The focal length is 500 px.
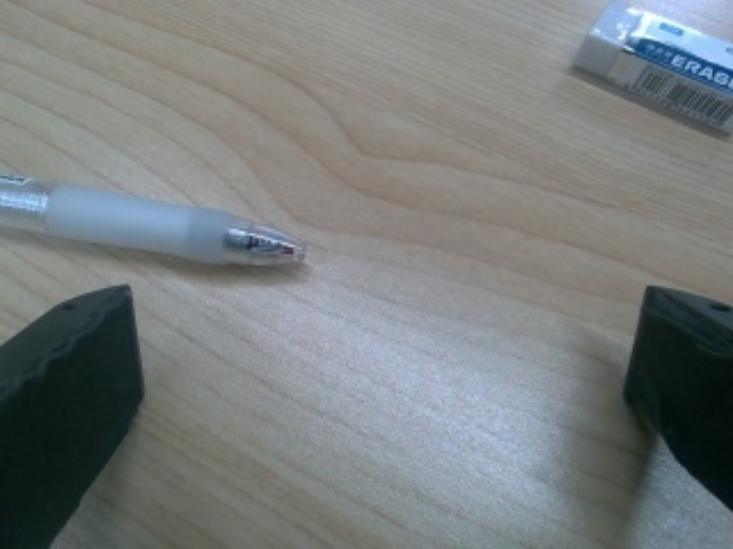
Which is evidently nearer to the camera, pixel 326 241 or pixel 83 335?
pixel 83 335

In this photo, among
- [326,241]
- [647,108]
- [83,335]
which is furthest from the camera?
[647,108]

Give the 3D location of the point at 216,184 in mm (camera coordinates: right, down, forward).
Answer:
(-36, -22, 117)

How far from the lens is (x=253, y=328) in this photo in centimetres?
10.1

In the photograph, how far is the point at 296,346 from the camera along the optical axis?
0.329 feet

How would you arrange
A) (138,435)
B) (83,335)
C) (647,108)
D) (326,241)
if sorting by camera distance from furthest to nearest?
1. (647,108)
2. (326,241)
3. (138,435)
4. (83,335)

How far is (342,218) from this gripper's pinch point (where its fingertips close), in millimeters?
21

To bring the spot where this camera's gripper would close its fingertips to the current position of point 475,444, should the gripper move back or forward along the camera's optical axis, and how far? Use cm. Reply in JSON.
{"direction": "back", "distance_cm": 1.9}

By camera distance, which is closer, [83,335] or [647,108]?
[83,335]

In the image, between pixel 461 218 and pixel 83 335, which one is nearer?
pixel 83 335

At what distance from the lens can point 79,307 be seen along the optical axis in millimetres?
72

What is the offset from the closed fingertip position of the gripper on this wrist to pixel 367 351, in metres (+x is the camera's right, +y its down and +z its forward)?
(-0.002, 0.009, -0.012)

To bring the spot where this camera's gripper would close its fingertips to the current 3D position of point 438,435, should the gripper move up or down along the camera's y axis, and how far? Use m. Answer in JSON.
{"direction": "down", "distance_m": 0.024}

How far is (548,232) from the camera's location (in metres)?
0.115

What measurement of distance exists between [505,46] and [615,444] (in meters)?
0.107

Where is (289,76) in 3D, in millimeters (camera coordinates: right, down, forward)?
(-21, -54, 134)

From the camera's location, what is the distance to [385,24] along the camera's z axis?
14.5cm

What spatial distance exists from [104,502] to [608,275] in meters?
0.110

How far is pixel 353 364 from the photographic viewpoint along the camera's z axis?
0.099 metres

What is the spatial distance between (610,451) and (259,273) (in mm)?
77

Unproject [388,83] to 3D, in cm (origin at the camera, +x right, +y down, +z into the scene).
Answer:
(0.6, -5.1, 13.4)

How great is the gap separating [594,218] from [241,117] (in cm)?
8.9

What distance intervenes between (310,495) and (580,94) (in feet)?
0.390

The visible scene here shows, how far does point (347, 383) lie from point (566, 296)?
0.050 meters

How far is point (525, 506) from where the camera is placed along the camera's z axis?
0.090 metres

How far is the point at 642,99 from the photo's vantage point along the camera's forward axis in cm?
13.4

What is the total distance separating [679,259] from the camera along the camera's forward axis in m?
0.113
